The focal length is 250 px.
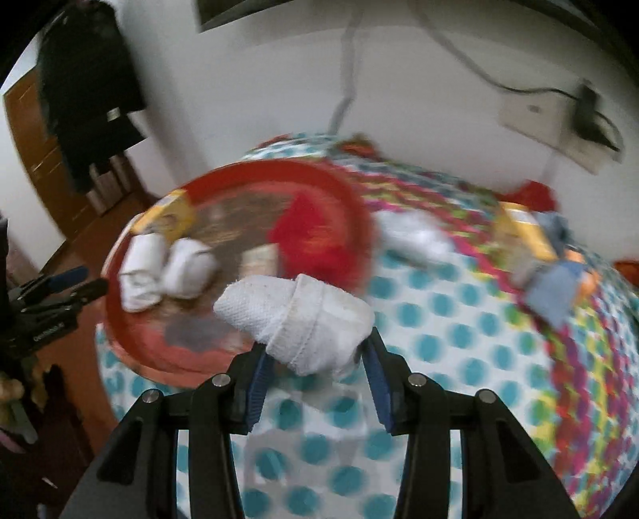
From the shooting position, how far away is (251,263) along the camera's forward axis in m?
0.21

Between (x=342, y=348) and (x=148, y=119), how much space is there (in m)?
1.33

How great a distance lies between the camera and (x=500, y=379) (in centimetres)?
14.4

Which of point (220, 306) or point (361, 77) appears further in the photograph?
point (361, 77)

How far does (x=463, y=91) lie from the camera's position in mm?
227

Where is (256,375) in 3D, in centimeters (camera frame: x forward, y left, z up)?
(8.1, 2.2, -3.8)

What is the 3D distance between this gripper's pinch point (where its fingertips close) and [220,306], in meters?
0.06

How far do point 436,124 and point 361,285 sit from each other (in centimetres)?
29.5

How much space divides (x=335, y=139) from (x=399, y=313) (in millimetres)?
351

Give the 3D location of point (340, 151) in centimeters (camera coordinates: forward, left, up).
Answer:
(40.4, -3.9, 21.3)

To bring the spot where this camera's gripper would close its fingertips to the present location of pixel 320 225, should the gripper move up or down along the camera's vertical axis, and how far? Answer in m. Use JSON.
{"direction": "up", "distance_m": 0.073}

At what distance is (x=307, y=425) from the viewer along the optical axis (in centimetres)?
14.8

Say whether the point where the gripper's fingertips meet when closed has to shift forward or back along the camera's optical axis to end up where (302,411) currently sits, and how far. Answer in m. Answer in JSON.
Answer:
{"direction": "forward", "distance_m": 0.026}

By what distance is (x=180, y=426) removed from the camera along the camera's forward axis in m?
0.06

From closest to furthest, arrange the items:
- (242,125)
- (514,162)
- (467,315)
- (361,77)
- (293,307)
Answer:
(293,307) → (467,315) → (514,162) → (361,77) → (242,125)

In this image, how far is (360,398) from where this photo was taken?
0.16m

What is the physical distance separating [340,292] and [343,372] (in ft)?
0.12

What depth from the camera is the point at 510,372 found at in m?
0.14

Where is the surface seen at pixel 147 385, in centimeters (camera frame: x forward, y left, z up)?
(16.8, 15.8, -10.6)

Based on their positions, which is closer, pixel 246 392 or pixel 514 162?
pixel 246 392

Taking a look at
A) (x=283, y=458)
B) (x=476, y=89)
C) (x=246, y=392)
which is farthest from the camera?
(x=476, y=89)

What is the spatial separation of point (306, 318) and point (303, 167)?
276 mm

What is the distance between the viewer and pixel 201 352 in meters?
0.19

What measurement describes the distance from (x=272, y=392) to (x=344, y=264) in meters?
0.11

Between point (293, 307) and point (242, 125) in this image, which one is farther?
point (242, 125)

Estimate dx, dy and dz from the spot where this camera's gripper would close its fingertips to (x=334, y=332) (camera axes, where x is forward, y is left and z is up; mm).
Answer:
(-30, -6, 11)

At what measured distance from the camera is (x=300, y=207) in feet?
0.73
